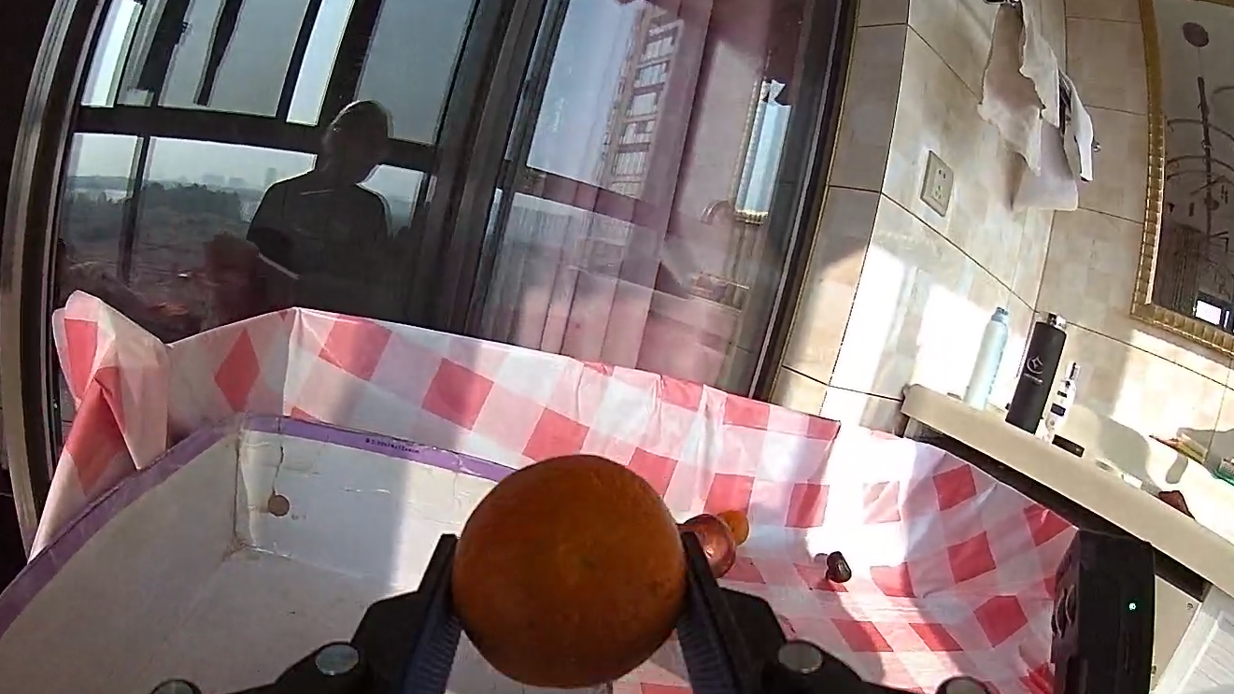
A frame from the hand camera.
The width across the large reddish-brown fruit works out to four centimetres.
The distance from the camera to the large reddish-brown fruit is nine centimetres.
